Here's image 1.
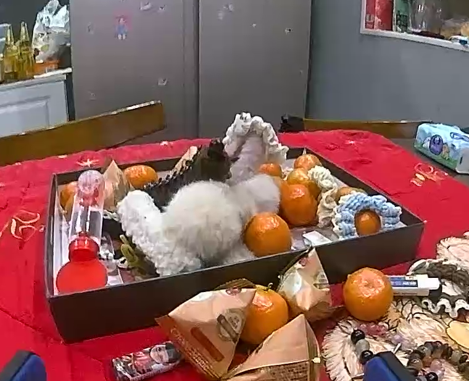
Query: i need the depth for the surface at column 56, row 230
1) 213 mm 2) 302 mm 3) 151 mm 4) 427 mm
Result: 2)
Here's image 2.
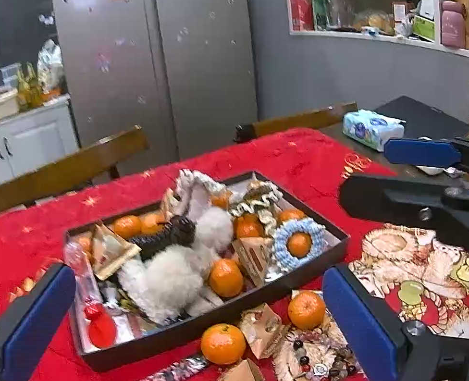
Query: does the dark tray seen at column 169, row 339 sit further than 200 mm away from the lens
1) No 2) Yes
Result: 2)
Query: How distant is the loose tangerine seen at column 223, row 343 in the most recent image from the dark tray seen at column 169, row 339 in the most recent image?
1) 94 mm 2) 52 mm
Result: 2)
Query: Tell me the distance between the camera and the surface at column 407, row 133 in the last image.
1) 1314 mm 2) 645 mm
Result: 2)
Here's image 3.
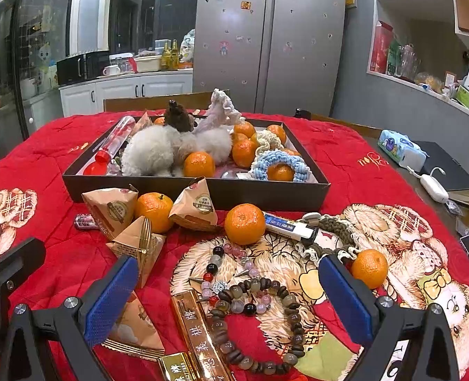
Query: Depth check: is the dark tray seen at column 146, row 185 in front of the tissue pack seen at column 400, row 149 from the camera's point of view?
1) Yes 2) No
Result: 1)
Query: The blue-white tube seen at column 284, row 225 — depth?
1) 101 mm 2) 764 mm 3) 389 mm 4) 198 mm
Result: 4)
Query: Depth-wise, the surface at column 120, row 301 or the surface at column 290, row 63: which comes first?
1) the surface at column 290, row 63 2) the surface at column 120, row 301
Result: 2)
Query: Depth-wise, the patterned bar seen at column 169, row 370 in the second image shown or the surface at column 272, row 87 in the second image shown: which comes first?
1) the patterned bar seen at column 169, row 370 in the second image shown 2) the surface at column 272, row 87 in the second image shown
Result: 1)
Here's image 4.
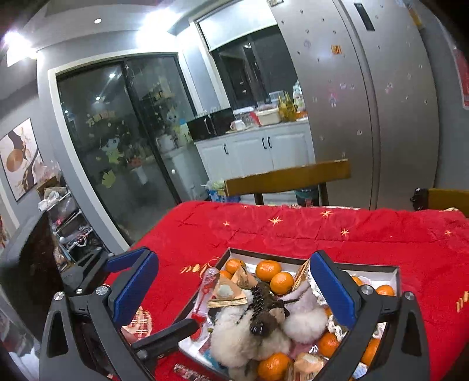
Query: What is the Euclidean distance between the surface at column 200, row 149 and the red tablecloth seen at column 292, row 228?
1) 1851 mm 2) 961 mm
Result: 1)
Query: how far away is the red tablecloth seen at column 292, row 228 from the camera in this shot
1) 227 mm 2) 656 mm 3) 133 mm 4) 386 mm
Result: 4)
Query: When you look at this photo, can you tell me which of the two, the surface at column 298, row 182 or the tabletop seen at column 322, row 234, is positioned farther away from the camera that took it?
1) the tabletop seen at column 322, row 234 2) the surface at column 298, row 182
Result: 2)
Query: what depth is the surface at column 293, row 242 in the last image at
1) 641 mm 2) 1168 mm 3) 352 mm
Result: 3)
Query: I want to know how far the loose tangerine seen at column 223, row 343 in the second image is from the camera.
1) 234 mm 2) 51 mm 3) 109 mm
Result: 1)
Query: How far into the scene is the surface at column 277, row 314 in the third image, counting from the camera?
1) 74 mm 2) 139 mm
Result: 2)
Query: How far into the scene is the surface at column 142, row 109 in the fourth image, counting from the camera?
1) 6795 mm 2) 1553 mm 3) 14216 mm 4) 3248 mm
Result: 2)
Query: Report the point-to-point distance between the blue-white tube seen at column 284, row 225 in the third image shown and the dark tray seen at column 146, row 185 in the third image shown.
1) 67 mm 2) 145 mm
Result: 2)
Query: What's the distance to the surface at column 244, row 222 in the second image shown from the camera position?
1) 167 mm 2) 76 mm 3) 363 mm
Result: 3)
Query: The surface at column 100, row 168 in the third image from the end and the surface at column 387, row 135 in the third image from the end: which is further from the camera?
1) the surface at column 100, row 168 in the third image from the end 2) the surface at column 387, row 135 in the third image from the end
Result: 1)
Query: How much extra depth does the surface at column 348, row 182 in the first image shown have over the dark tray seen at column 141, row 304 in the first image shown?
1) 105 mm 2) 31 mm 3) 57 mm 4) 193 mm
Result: 4)
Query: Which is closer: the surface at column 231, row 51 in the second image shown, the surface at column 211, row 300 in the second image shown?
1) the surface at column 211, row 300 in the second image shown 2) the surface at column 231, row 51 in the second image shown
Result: 1)
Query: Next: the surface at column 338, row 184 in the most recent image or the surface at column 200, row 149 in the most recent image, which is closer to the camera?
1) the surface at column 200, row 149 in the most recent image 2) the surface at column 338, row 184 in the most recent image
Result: 2)
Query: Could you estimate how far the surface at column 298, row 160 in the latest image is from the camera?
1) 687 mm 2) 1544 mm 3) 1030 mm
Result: 2)
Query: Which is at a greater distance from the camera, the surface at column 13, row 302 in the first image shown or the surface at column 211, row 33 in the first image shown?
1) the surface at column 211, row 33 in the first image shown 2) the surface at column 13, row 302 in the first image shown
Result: 1)
